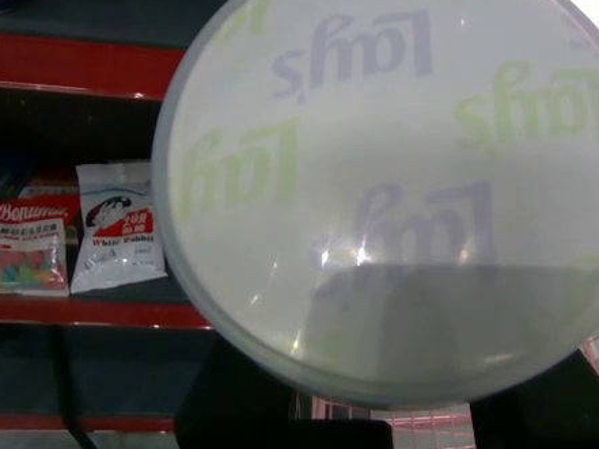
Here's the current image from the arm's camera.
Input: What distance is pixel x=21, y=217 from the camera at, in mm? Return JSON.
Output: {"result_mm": 718}
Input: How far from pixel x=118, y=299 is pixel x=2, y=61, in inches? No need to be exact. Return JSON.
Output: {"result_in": 16}
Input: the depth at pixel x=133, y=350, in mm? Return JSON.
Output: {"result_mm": 1038}
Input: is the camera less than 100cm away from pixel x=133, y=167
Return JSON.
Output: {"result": true}
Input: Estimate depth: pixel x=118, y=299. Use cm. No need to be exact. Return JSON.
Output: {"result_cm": 68}
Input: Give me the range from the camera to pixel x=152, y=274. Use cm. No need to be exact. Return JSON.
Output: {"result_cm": 69}
